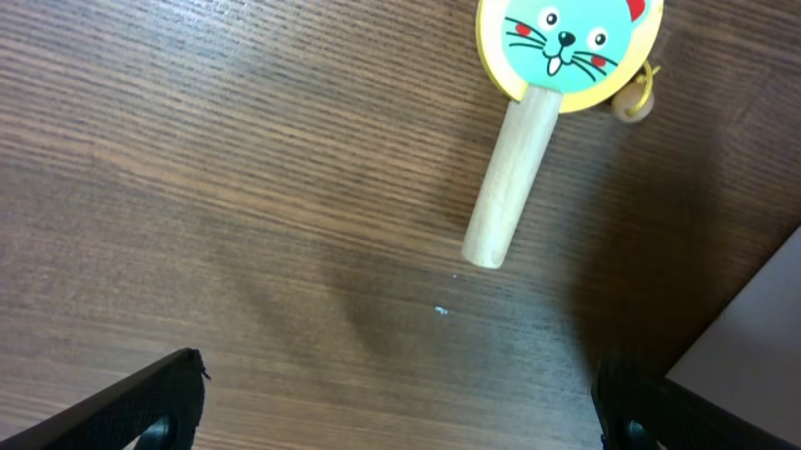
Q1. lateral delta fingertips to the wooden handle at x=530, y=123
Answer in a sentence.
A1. The horizontal offset in the image from the tool tip to the wooden handle is 3.8 cm to the right.

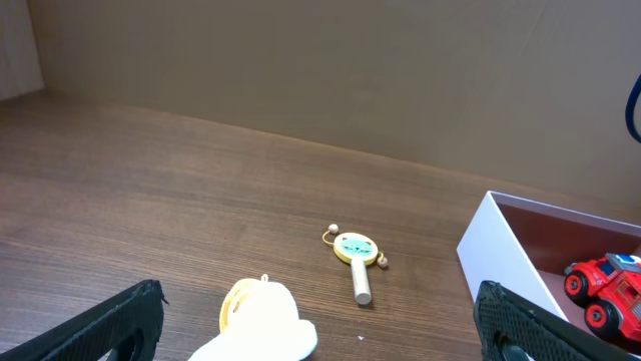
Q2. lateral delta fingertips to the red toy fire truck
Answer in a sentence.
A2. The horizontal offset in the image from the tool tip to the red toy fire truck is 29.4 cm to the right.

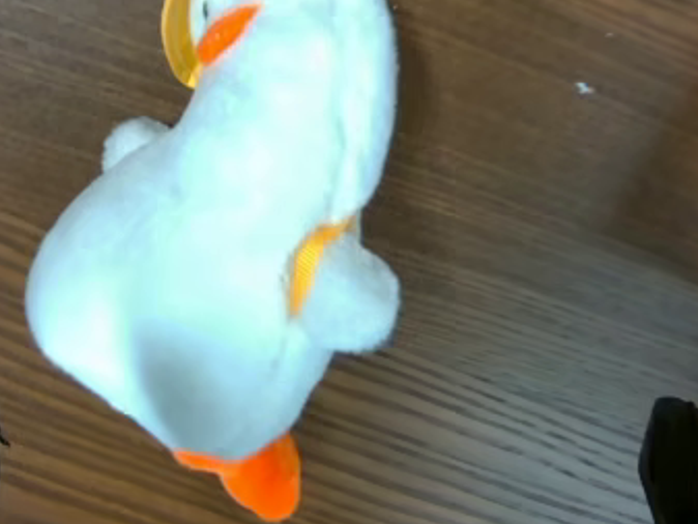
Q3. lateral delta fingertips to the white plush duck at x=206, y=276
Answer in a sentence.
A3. The horizontal offset in the image from the tool tip to the white plush duck is 2.3 cm to the left.

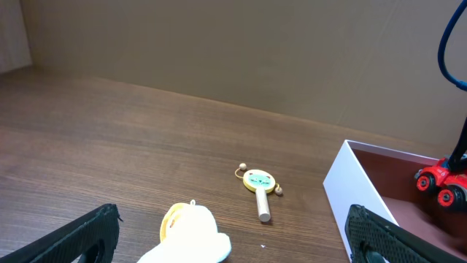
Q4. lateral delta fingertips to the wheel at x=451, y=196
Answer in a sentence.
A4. The horizontal offset in the image from the tool tip to the wheel at x=451, y=196 is 27.6 cm to the right.

